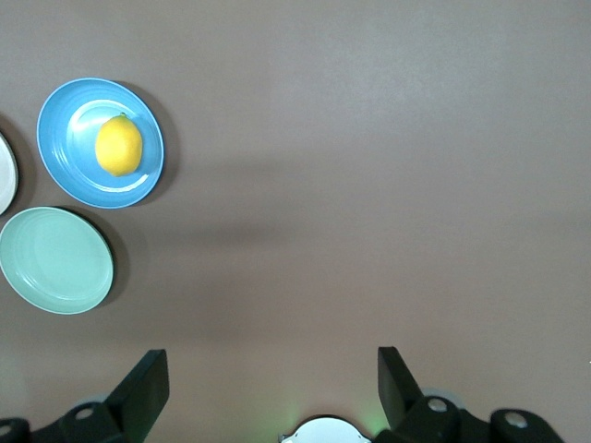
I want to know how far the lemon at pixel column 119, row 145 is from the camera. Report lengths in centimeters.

roughly 50.7cm

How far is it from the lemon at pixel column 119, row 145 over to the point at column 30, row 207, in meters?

roughly 0.244m

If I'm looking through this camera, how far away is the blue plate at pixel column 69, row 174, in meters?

roughly 0.571m

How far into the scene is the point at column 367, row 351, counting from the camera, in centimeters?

roughly 64.9cm

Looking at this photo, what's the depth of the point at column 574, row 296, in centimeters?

roughly 59.8cm

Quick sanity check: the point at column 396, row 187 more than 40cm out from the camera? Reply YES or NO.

YES

